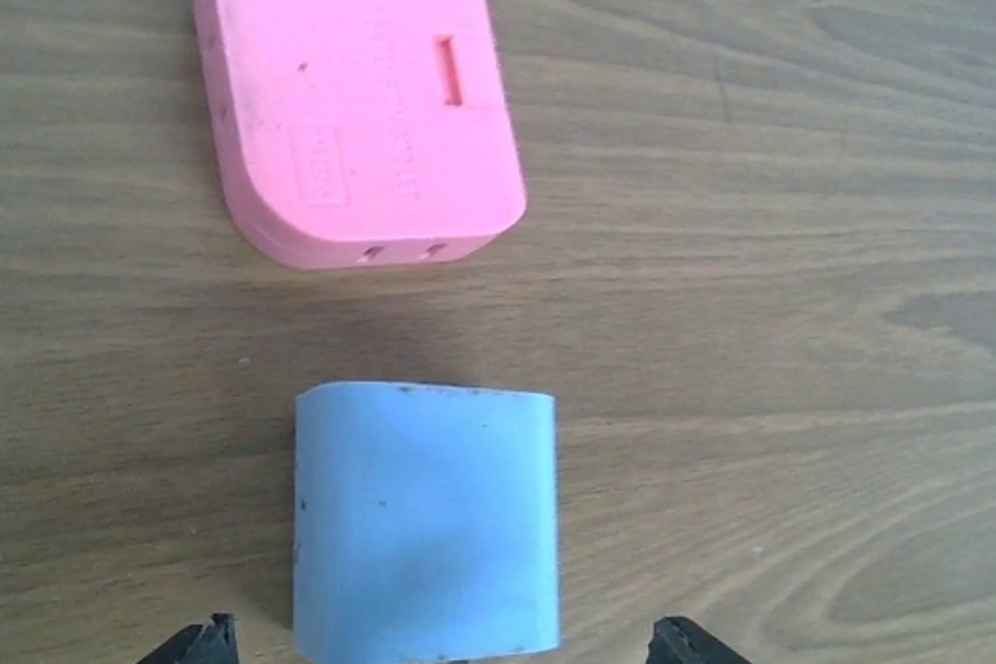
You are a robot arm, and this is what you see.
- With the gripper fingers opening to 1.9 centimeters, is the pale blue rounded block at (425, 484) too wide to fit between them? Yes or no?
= Yes
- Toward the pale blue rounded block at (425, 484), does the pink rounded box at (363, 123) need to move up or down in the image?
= down
